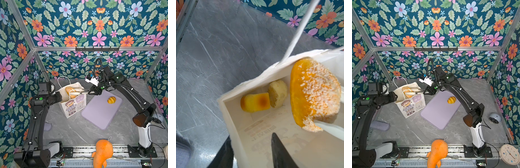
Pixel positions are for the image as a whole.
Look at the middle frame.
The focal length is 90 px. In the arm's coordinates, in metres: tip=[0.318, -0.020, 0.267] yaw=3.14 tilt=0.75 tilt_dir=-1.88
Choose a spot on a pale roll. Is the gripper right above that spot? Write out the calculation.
Pale roll: pixel (277, 93)
Where the gripper would land: (233, 118)
Offset right in the image ~ 0.120 m
Offset up in the image ~ 0.068 m
Image right, in the arm's axes = (cos(yaw), sin(yaw)) = (cos(3.14), sin(3.14)) = (-1.000, 0.002)
Image up, in the arm's axes = (-sin(yaw), cos(yaw)) = (-0.002, -1.000)
Move = offset right * image right + offset up * image up = 0.120 * (-1.000, 0.002) + 0.068 * (-0.002, -1.000) = (-0.120, -0.068) m
Target = tip + move = (0.318, -0.020) + (-0.120, -0.068) = (0.198, -0.088) m
Length of the move = sqrt((-0.120)**2 + (-0.068)**2) = 0.138 m
Lined up (within 0.02 m)? 0.138 >= 0.02, so no
